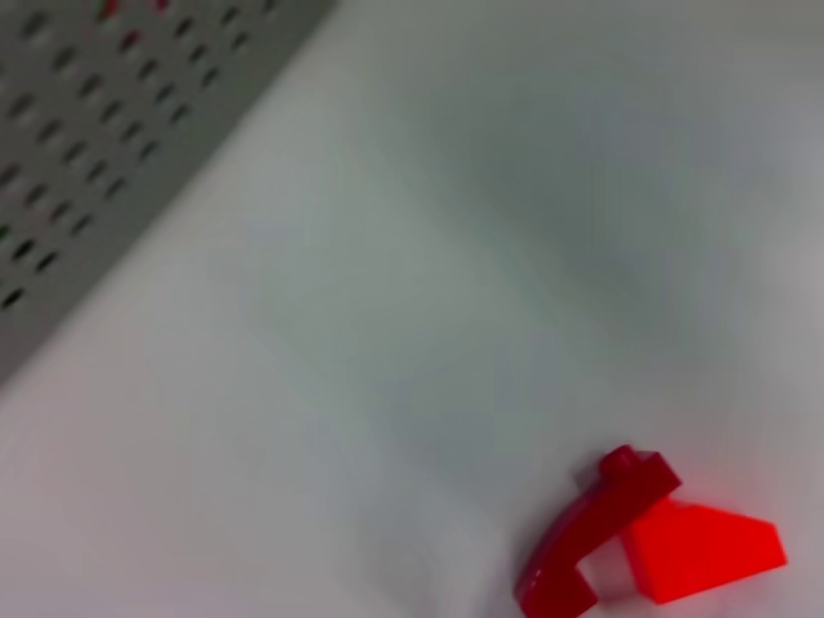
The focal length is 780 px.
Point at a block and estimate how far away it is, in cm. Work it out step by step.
Position in the image: (650, 541)
Opposite edges: (629, 562), (760, 520)
Size in the image = √((760 - 629)² + (562 - 520)²) = 138 px
Physical size ≈ 3.4 cm
Depth = focal length · physical size / size in the image = 780 · 3.4 / 138 = 19.2 cm
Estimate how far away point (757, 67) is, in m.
0.207
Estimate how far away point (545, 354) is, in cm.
19.6
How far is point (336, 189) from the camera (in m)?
0.203
